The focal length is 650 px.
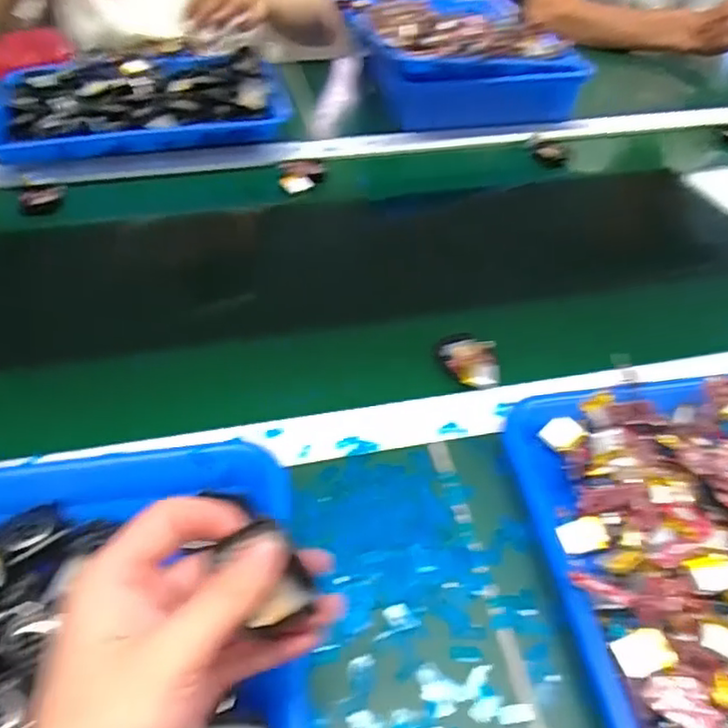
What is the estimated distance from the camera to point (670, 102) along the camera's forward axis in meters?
0.994

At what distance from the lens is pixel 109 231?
1.323 metres

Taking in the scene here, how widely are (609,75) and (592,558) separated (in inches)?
35.61

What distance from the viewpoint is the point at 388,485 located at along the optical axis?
1.356 feet

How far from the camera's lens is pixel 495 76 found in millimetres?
729

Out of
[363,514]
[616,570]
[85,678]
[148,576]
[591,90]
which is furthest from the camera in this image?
[591,90]

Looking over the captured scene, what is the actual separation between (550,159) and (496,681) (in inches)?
23.94

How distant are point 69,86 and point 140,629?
2.333 feet

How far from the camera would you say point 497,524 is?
398 mm

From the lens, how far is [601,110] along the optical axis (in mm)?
1057

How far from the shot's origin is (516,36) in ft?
2.503

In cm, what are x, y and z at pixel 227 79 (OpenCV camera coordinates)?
(-16.0, -33.4, 77.7)

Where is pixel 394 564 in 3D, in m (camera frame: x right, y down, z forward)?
(0.018, 0.118, 0.376)

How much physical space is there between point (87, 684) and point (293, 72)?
2.752ft

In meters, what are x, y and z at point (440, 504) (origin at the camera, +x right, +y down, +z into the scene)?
(0.049, 0.089, 0.405)

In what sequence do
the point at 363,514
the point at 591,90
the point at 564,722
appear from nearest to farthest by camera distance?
the point at 564,722
the point at 363,514
the point at 591,90

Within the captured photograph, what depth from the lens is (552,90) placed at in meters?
0.762

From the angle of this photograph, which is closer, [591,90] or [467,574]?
[467,574]

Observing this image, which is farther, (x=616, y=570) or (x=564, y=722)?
(x=616, y=570)

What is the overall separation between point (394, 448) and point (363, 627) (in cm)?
12.6

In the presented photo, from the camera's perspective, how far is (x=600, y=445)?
0.414 metres

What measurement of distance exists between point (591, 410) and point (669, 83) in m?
0.771

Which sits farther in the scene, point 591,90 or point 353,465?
point 591,90
